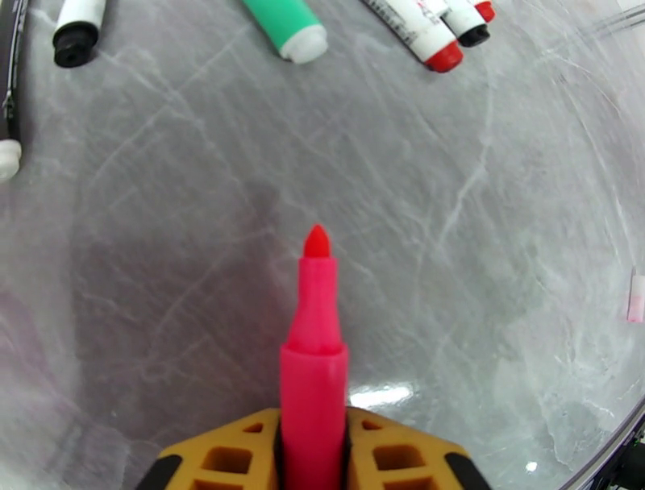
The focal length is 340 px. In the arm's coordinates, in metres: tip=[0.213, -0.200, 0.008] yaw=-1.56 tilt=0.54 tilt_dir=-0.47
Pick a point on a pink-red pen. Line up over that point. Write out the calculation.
Pink-red pen: pixel (315, 362)
Going straight down, the gripper lands at: (323, 419)
Offset right in the picture ≈ -0.010 m
Offset up in the picture ≈ 0.026 m
Picture right, in the arm's axes = (cos(yaw), sin(yaw)) = (cos(-1.56), sin(-1.56)) = (0.011, -1.000)
Picture up, in the arm's axes = (-sin(yaw), cos(yaw)) = (1.000, 0.011)
Move = offset right * picture right + offset up * picture up = -0.010 * (0.011, -1.000) + 0.026 * (1.000, 0.011) = (0.026, 0.010) m
Goal = tip + move = (0.213, -0.200) + (0.026, 0.010) = (0.239, -0.190) m
Length of the move = sqrt(0.026^2 + 0.010^2) = 0.028 m
Lined up already (within 0.02 m)? 0.028 >= 0.02, so no
